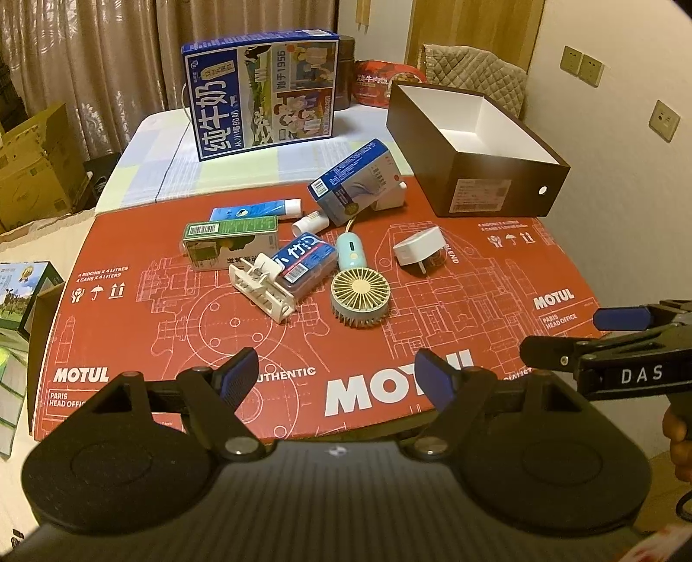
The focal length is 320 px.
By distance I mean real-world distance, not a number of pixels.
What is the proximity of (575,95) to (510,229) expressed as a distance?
0.72 metres

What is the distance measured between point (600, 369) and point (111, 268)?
0.52 meters

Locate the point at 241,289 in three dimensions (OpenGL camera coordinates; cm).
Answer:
(-11.0, -1.7, -35.9)

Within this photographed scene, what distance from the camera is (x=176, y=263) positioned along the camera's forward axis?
0.39 meters

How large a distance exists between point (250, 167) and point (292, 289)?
1.024 ft

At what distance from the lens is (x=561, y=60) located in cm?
68.9

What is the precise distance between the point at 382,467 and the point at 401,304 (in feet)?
1.06

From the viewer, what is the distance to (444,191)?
44.8 centimetres

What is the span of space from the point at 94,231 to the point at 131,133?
1.41 metres

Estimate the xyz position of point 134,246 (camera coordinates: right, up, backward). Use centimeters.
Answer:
(-30.0, 4.2, -40.9)

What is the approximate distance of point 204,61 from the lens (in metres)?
0.41

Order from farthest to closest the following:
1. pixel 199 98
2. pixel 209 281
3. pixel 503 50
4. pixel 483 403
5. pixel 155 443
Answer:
pixel 503 50, pixel 199 98, pixel 209 281, pixel 483 403, pixel 155 443

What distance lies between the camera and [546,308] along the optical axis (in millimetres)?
375

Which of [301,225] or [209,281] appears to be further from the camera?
[301,225]

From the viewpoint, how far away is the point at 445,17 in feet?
2.22

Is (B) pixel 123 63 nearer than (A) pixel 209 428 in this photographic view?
No

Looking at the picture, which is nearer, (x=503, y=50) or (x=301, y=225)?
(x=301, y=225)

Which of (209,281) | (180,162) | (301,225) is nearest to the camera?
(209,281)

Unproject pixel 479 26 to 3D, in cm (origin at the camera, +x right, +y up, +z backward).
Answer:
(44.1, 77.0, -70.5)

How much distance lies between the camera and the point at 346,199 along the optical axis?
0.42 metres

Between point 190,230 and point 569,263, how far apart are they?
56.9 cm

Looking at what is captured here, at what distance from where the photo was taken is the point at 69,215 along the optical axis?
0.90m

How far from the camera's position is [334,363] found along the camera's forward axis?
1.044 feet
